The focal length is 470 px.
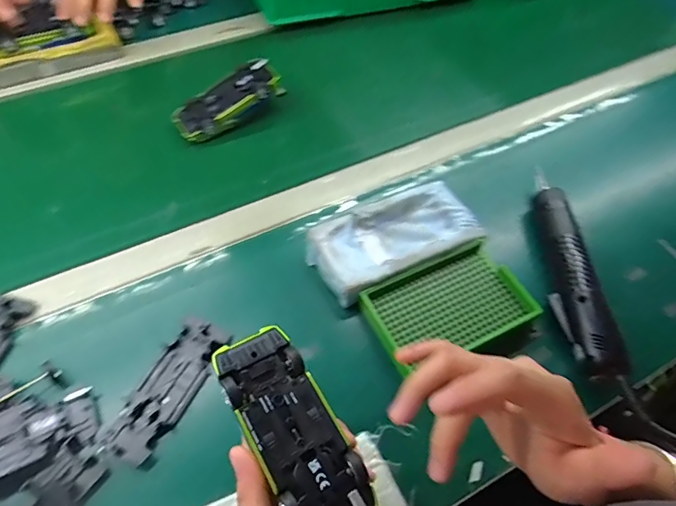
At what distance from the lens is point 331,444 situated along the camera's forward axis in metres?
0.28

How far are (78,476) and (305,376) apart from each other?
0.20m

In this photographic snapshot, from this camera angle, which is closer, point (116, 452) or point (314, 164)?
point (116, 452)

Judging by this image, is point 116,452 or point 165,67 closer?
point 116,452

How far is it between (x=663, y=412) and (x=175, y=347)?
594 mm

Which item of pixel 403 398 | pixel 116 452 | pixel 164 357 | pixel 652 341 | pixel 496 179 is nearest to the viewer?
pixel 403 398

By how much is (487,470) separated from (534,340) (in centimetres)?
12.9

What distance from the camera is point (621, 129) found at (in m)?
0.77

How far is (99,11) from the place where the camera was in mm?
592

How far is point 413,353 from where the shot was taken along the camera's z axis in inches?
11.24

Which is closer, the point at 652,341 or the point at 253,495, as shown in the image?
the point at 253,495

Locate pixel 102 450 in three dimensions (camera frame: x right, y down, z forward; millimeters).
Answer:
(-181, 152, 355)

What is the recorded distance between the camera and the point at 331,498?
26.8 centimetres

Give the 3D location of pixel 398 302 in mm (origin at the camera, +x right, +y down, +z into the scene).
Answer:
(55, 45, 429)

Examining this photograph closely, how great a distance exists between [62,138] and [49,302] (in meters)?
0.37

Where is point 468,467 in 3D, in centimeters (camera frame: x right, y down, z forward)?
(10.2, 16.9, 36.6)

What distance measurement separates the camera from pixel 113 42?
2.066ft

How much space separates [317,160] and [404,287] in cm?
22.3

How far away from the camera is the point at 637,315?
0.46m

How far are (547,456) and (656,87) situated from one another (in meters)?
0.62

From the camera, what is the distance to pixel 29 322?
0.42m

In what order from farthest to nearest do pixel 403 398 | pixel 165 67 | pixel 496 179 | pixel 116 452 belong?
pixel 165 67 → pixel 496 179 → pixel 116 452 → pixel 403 398

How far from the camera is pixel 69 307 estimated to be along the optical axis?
432mm
